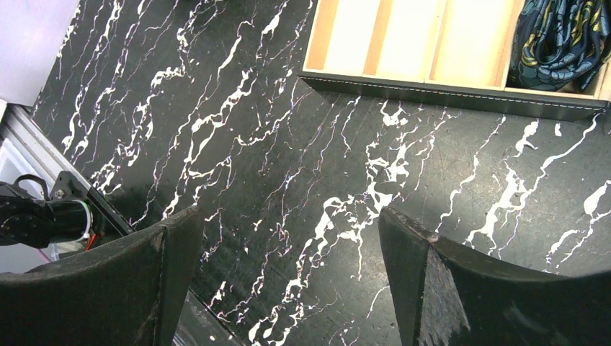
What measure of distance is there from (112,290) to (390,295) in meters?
0.286

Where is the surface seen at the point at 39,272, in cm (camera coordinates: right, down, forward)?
(-6.2, 2.2, 7.1)

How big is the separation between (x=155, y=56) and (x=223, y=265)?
31.8 centimetres

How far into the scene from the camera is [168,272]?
0.364 feet

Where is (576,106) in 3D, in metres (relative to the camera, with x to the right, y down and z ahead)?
(0.198, -0.051, 0.226)

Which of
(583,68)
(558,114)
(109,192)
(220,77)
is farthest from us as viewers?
(109,192)

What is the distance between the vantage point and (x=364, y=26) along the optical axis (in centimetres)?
32.9

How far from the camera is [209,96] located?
0.414 m

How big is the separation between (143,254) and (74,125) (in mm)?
562

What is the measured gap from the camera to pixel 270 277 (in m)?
0.368

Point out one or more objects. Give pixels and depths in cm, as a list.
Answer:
- wooden tray (447, 94): 26.8 cm
- black marbled table (288, 144): 36.6 cm

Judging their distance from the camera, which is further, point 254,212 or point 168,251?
point 254,212

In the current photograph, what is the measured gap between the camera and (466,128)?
0.295 metres

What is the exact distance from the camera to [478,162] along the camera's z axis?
290 mm

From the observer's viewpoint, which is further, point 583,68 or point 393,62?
point 393,62

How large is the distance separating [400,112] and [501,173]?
108 millimetres

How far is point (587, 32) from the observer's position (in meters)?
0.215

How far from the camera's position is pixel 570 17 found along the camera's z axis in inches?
8.87
